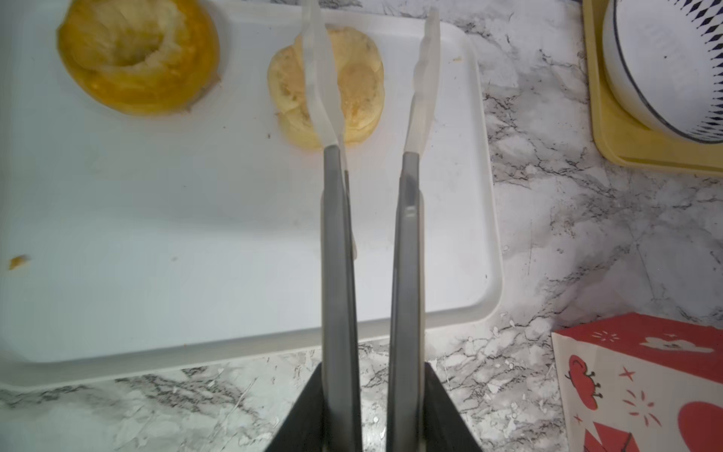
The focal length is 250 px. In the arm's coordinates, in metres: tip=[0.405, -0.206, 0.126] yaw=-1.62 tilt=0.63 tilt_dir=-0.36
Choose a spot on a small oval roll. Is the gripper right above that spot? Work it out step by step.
Small oval roll: pixel (139, 49)
Going straight down, the gripper lands at: (338, 314)
Gap right in the image ≈ -0.142 m
Gap up in the image ≈ 0.175 m
Image right, in the arm's axes = (cos(yaw), sin(yaw)) = (cos(-1.62), sin(-1.62)) = (-0.049, -0.999)
Image up, in the arm's axes = (-sin(yaw), cos(yaw)) = (0.999, -0.049)
Move = gap right × image right + gap up × image up = -0.142 × (-0.049, -0.999) + 0.175 × (0.999, -0.049) = (0.182, 0.133) m
Target = tip + move = (0.405, -0.206) + (0.182, 0.133) = (0.587, -0.073) m
Length of the move = √(0.182² + 0.133²) = 0.225 m
Lined up (within 0.02 m)? 0.225 ≥ 0.02, so no
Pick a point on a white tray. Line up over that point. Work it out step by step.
White tray: pixel (162, 217)
Going straight down, the gripper lands at: (338, 314)
Gap right in the image ≈ -0.134 m
Gap up in the image ≈ 0.071 m
Image right, in the arm's axes = (cos(yaw), sin(yaw)) = (cos(-1.62), sin(-1.62)) = (-0.049, -0.999)
Image up, in the arm's axes = (-sin(yaw), cos(yaw)) = (0.999, -0.049)
Move = gap right × image right + gap up × image up = -0.134 × (-0.049, -0.999) + 0.071 × (0.999, -0.049) = (0.077, 0.130) m
Target = tip + move = (0.405, -0.206) + (0.077, 0.130) = (0.482, -0.076) m
Length of the move = √(0.077² + 0.130²) = 0.151 m
Lined up before the move (within 0.02 m)? 0.151 ≥ 0.02, so no
